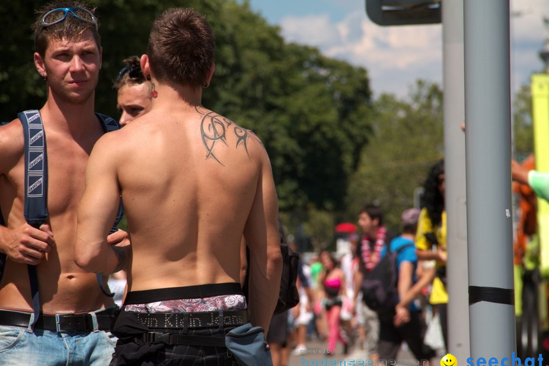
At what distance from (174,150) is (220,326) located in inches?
24.6

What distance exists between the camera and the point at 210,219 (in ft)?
19.7

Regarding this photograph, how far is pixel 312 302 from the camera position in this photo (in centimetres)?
3944

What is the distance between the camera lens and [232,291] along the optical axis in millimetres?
6118

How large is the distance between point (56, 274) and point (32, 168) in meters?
0.44

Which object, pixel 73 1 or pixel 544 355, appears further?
pixel 544 355

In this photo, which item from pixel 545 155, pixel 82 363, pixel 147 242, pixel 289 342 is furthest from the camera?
pixel 289 342

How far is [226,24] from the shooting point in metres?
56.9

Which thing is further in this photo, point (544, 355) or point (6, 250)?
point (544, 355)

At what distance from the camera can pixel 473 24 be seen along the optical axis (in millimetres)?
6258

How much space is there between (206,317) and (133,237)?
38cm

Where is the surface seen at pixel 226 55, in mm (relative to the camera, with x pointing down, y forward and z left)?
(-4416, 60346, 1674)

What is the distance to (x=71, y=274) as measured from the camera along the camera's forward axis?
23.1ft

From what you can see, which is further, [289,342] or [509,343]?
[289,342]

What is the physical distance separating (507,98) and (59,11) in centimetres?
209

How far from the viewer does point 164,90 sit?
20.5ft

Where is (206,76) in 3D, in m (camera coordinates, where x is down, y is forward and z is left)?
(-0.39, 6.32, 0.25)

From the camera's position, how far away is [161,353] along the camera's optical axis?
19.1ft

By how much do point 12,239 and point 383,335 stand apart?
1125cm

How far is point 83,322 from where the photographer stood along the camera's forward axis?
7.10 m

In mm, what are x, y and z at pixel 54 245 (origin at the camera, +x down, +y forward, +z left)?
(251, 6957, 879)

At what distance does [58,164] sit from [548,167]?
17.0m

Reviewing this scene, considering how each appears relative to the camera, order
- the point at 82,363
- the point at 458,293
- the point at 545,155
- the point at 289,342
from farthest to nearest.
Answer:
the point at 289,342 > the point at 545,155 > the point at 458,293 > the point at 82,363
